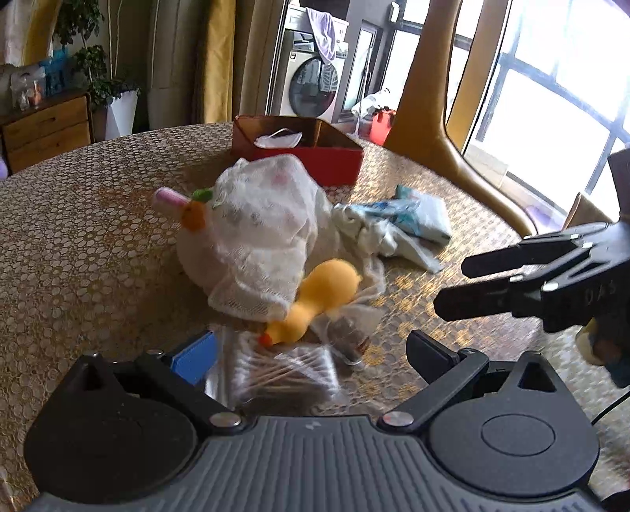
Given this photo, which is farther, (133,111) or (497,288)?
(133,111)

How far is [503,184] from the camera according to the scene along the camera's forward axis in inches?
80.98

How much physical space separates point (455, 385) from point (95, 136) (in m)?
1.869

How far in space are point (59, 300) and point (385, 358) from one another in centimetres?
31.8

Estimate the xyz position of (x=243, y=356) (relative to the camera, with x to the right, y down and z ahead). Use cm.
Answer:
(-4.8, 6.5, 19.4)

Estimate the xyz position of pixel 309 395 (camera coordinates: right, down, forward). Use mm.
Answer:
(-2, 92, 190)

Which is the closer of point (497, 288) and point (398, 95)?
point (497, 288)

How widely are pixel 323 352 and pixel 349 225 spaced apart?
0.156 m

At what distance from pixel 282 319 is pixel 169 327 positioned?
10.3 cm

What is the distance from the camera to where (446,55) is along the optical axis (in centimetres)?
67.1

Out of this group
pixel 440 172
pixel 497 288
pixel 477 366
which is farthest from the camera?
pixel 440 172

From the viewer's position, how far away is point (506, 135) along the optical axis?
1.955 m

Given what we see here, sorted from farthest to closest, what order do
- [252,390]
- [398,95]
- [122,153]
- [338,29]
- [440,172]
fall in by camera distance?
[398,95] → [338,29] → [440,172] → [122,153] → [252,390]

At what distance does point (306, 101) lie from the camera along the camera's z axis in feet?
5.971

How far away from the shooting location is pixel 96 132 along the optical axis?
1210 mm

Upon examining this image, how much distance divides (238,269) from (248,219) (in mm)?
38

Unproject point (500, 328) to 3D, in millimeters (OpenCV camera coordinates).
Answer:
(223, 78, 292)

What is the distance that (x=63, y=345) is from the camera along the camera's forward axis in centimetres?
18.1

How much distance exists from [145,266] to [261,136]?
1.082ft

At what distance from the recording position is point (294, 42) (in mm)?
1408

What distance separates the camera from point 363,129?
2.458 metres

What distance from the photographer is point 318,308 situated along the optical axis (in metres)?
0.235

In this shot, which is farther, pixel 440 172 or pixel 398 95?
pixel 398 95
